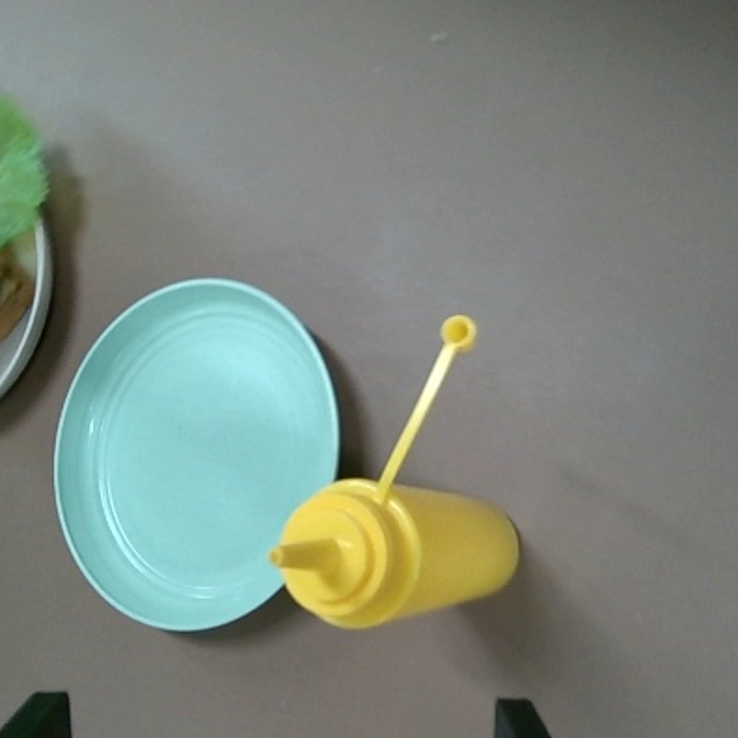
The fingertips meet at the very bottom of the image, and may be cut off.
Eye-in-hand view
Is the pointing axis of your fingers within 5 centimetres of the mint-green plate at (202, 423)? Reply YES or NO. NO
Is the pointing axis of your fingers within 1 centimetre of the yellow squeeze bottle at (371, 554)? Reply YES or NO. NO
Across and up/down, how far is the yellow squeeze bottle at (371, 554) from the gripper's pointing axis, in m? 0.022 metres right, 0.023 metres up
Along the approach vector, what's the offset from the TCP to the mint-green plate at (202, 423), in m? approximately 0.272 metres
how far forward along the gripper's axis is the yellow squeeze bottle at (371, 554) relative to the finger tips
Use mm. approximately 54 millimetres
